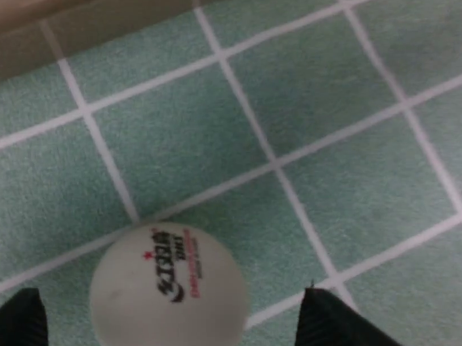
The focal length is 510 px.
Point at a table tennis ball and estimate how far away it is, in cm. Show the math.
Position in the image: (169, 297)
Edges: (92, 280), (243, 327)
Apparent size = √((243 − 92)² + (327 − 280)²) = 158 px
Physical size ≈ 3.8 cm
Distance from the camera = focal length × physical size / apparent size = 510 × 3.8 / 158 = 12.3 cm
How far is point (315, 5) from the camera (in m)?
0.181
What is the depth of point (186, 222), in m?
0.159
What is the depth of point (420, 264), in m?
0.164
